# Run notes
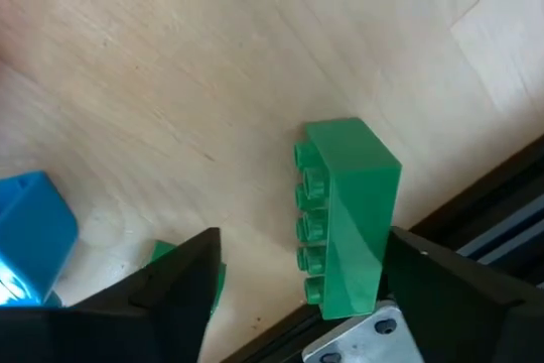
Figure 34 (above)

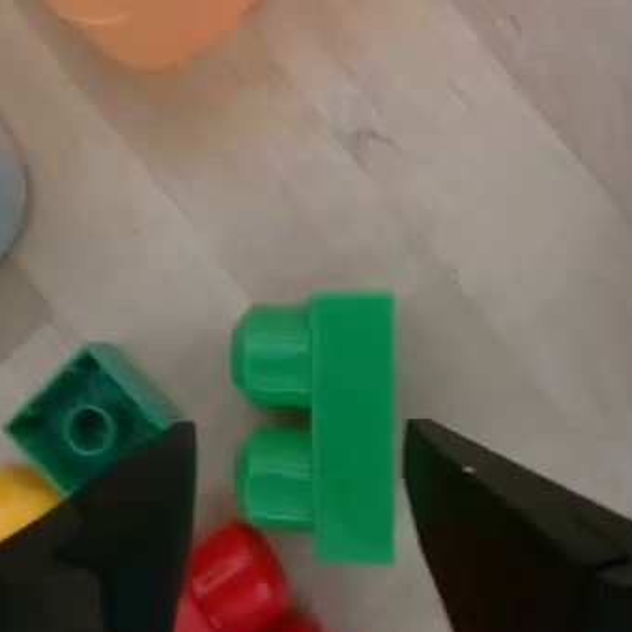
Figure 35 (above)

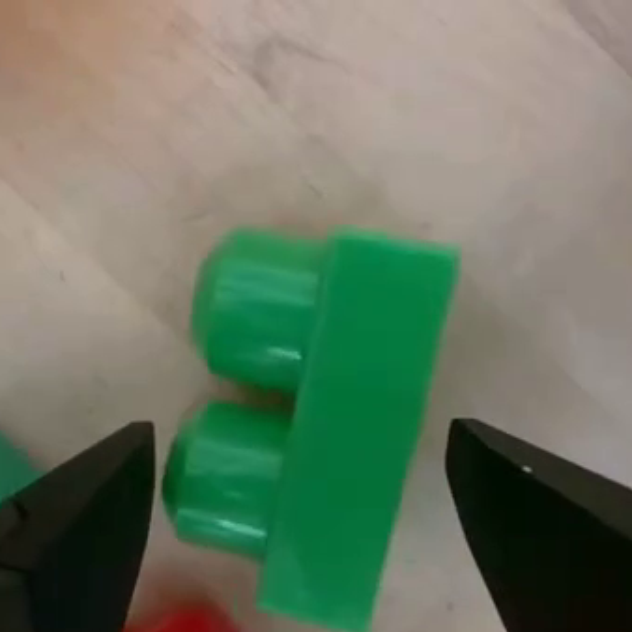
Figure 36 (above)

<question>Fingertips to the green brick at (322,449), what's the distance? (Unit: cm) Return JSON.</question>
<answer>{"result_cm": 1.7}</answer>
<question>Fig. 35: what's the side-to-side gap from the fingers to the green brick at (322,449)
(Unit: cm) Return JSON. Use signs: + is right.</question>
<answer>{"right_cm": 0.8}</answer>
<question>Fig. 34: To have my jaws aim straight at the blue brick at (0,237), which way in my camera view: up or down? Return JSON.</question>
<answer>{"result": "up"}</answer>
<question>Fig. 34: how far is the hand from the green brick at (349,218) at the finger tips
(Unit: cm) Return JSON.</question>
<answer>{"result_cm": 2.1}</answer>
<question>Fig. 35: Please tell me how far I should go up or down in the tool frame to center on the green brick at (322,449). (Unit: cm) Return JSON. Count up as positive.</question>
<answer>{"up_cm": -1.5}</answer>
